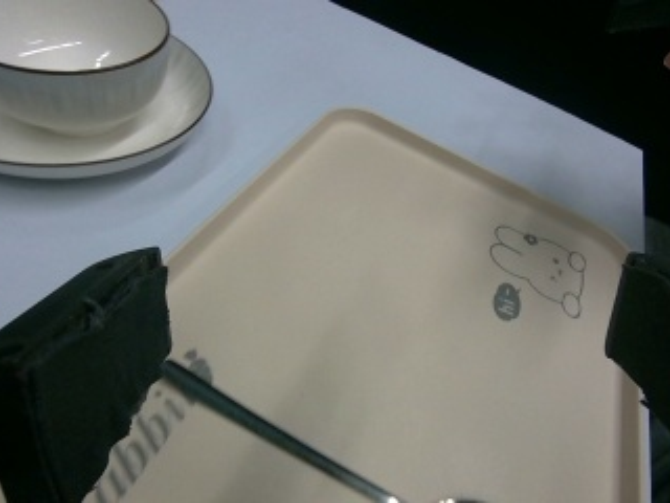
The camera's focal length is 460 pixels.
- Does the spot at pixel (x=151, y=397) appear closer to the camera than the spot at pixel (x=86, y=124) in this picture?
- Yes.
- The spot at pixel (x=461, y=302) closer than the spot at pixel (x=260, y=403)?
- No.
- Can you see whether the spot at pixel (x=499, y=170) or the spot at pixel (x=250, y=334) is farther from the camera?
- In this photo, of the spot at pixel (x=499, y=170) and the spot at pixel (x=250, y=334), the more distant one is the spot at pixel (x=499, y=170).
